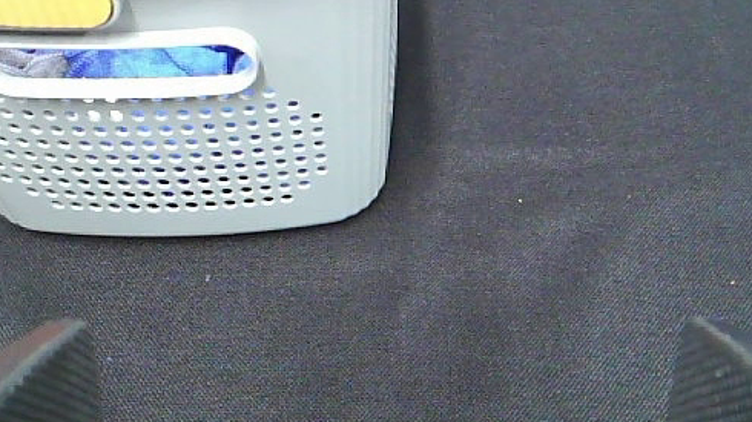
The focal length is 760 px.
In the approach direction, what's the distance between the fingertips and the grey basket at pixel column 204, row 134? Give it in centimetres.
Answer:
Estimated 24.8 centimetres.
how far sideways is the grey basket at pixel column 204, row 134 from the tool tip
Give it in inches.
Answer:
3.3 inches to the left or so.
